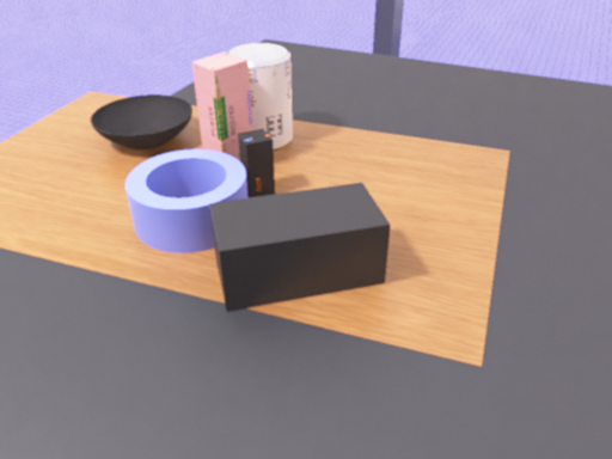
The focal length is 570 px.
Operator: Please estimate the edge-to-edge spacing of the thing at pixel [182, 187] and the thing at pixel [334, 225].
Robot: approximately 0.020 m
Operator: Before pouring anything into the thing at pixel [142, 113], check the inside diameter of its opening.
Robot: approximately 0.118 m
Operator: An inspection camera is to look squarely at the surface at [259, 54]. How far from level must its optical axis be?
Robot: approximately 90°
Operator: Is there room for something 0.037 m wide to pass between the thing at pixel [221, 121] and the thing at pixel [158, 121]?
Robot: yes
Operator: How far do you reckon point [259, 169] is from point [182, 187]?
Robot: approximately 0.083 m
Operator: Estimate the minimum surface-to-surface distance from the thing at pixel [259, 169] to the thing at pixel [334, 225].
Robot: approximately 0.092 m
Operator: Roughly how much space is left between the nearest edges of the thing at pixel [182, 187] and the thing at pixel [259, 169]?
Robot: approximately 0.008 m
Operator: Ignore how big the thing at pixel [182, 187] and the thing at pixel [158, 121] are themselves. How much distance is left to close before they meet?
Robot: approximately 0.081 m
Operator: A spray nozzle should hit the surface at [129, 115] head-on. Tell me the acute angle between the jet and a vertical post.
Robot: approximately 44°
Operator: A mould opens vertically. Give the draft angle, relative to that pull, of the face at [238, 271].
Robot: approximately 0°
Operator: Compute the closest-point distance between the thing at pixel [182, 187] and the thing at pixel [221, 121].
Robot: approximately 0.025 m
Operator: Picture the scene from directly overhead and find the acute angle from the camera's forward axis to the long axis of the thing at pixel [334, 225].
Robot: approximately 76°
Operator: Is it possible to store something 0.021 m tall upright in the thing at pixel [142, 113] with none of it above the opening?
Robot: yes
